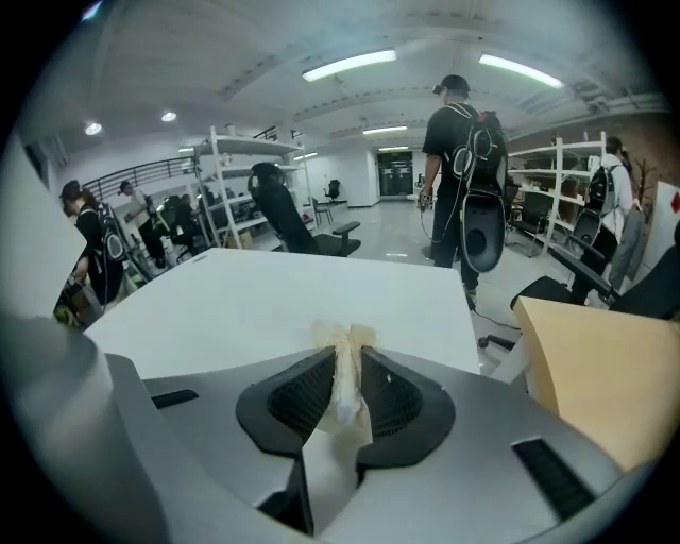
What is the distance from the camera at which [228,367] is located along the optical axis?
0.117 meters

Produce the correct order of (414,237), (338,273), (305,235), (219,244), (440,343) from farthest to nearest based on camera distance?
(414,237)
(219,244)
(305,235)
(338,273)
(440,343)

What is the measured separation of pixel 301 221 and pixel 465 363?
92.3 centimetres

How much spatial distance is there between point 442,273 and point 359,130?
19.315 feet

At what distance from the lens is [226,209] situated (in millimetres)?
1667

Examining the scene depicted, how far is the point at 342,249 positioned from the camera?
3.681 ft

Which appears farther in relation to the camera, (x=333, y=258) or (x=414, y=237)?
(x=414, y=237)

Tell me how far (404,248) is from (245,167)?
2556 mm

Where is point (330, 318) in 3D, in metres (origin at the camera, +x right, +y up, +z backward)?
(-0.017, -0.051, -0.169)

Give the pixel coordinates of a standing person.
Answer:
[462, 182]

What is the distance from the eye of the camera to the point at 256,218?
2.310 m

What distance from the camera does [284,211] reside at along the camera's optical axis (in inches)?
32.31

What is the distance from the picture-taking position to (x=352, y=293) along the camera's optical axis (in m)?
0.203

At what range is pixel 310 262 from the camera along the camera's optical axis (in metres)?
0.301

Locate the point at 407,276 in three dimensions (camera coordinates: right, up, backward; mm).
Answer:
(87, -8, -225)

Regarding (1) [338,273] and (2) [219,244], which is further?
(2) [219,244]

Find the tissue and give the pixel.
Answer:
[340, 339]

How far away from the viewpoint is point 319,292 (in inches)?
8.36

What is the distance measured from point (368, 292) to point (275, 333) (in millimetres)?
119
